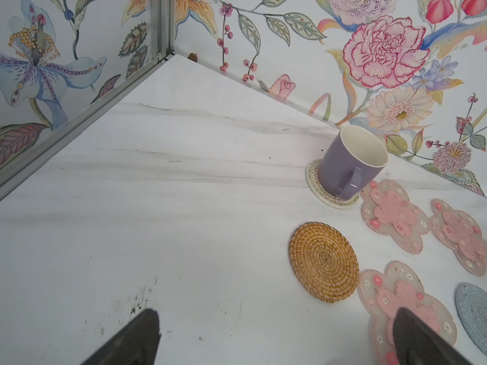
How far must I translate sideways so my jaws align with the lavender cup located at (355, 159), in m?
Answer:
Right 0.117 m.
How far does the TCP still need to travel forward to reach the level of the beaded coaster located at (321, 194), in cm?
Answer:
30.0 cm.
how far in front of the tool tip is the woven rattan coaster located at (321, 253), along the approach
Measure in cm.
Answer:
20.4 cm.
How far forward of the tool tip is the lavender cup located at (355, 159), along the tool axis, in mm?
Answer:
264 mm.
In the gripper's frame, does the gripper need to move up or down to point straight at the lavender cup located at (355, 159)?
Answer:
Down.
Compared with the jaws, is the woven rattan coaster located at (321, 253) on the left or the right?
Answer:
Right.
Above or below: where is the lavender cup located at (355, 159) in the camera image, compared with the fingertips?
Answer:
Above.
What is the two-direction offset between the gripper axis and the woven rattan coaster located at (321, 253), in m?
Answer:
Right 0.067 m, down 0.145 m.
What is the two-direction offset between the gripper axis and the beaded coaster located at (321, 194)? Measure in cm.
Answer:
Right 8.1 cm, down 10.9 cm.
